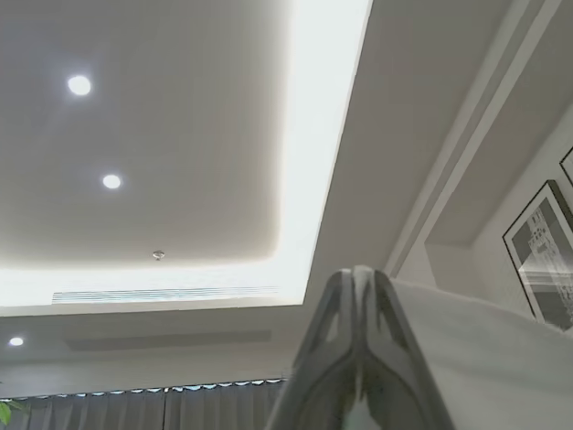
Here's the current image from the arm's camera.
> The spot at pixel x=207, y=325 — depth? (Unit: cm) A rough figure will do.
roughly 341 cm
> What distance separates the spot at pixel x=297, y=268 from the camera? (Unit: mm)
roughly 3055 mm
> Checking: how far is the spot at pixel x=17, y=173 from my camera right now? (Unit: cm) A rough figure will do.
roughly 232 cm
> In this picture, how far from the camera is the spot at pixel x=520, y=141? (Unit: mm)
roughly 1714 mm
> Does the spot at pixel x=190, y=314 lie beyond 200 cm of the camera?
yes
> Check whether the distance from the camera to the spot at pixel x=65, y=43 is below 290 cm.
yes
